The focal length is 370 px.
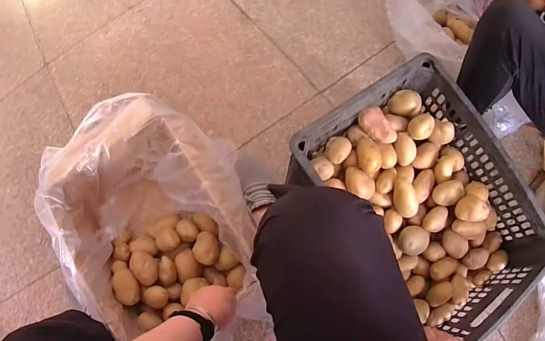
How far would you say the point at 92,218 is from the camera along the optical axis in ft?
2.44

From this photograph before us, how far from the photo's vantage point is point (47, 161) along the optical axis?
2.302ft

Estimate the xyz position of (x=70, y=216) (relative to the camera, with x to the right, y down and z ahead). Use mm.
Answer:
(-387, 98, 637)

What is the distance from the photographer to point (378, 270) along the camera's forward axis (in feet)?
1.24

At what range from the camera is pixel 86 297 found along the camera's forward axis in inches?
23.75

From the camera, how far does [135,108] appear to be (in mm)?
710

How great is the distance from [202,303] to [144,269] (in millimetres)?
194

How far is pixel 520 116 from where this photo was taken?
0.79m

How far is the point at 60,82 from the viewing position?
92.7cm

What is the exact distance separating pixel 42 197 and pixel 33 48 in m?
0.64

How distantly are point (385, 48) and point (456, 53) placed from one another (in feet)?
0.83

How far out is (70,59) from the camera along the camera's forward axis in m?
0.95

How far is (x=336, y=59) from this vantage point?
96.0 cm

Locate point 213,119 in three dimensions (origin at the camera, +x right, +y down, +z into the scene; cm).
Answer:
(-14.8, -12.8, 91.1)

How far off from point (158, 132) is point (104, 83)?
0.37 metres

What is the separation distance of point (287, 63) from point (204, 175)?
439 mm

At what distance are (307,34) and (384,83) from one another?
1.360ft

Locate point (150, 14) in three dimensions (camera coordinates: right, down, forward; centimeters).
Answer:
(-36.0, -46.7, 99.7)
